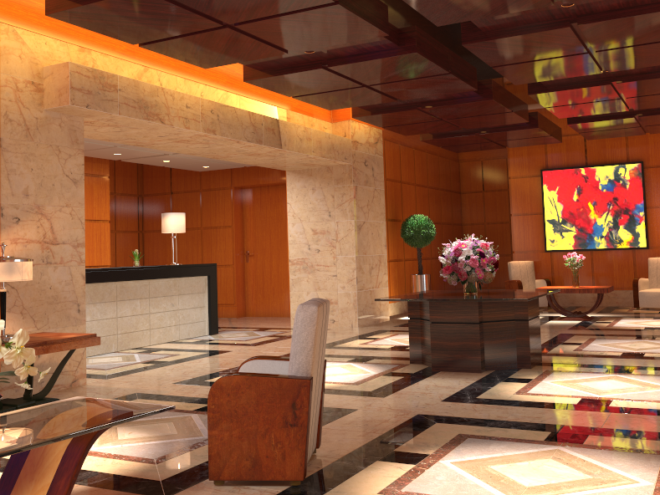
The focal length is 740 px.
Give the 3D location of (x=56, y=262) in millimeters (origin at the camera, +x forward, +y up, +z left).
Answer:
(7285, -150, 2686)

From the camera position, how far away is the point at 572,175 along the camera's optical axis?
50.1 feet

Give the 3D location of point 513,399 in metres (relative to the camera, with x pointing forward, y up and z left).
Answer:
(6.14, -1.23, -1.49)

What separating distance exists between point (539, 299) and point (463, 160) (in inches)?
201

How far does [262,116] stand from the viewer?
10011 mm

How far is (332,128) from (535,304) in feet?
19.0

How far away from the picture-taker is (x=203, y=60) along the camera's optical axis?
24.9 ft

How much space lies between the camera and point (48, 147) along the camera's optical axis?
721 cm

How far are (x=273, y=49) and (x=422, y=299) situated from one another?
2933 mm

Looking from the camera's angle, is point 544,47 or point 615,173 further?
point 615,173

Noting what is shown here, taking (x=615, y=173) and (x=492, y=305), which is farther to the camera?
(x=615, y=173)

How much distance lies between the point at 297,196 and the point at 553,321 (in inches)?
189

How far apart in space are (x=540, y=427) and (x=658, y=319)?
7951 millimetres

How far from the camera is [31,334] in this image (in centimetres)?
662

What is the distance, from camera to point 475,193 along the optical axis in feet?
60.8

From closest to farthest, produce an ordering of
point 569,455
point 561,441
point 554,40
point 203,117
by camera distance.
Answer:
point 569,455, point 561,441, point 554,40, point 203,117

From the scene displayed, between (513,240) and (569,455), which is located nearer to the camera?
(569,455)

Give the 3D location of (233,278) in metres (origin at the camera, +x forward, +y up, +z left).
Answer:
(15.20, -0.64, 1.97)

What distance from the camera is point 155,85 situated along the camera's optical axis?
319 inches

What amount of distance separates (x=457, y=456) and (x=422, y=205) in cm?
1201

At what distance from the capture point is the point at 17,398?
6.36 metres

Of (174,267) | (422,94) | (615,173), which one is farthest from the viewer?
(615,173)

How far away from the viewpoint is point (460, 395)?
250 inches
